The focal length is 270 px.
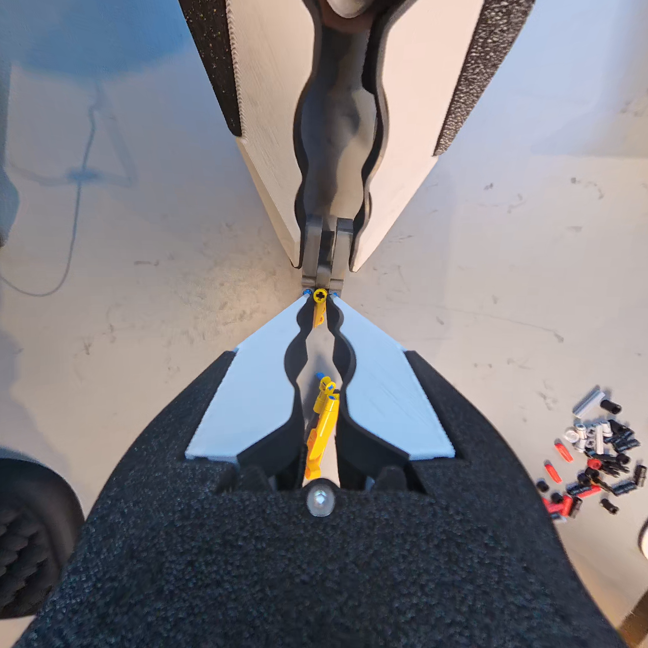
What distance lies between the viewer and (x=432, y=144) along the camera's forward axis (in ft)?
0.318

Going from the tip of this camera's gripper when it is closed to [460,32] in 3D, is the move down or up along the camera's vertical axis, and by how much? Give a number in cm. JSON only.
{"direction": "up", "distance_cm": 6.8}

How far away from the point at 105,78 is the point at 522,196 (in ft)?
0.812

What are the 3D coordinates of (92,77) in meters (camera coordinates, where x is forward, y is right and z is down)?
(0.149, -0.127, -0.135)

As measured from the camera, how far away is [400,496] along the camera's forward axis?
0.052 m

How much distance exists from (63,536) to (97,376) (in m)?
0.121

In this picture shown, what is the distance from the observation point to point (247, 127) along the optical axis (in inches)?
3.71

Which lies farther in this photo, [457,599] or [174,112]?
[174,112]

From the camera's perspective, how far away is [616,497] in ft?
0.694

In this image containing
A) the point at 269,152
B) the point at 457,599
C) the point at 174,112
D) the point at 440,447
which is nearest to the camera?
the point at 457,599

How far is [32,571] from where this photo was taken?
0.193 meters

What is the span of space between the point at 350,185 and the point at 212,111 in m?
0.088

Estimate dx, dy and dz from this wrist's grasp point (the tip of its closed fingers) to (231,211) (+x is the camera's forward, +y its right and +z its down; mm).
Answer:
(12, -56, -54)

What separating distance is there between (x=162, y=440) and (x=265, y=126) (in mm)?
102

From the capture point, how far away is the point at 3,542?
7.36 inches

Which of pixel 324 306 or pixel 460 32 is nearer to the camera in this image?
pixel 460 32

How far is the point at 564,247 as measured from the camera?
0.172 m

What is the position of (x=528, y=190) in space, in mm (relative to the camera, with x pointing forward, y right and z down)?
(164, 124, -81)

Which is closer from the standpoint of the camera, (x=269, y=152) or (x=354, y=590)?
(x=354, y=590)

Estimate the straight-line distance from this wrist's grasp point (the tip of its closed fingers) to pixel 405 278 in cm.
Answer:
5.9

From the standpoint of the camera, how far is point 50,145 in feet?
0.510

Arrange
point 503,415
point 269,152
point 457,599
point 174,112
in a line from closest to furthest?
point 457,599, point 269,152, point 174,112, point 503,415

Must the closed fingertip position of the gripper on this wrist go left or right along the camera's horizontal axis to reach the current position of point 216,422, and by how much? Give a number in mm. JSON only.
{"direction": "left", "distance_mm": 28}

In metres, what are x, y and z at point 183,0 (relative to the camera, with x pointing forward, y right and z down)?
(0.073, -0.038, -0.087)

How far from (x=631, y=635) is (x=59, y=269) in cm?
54.1

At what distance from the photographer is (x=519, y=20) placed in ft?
0.245

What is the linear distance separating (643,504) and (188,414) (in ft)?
1.113
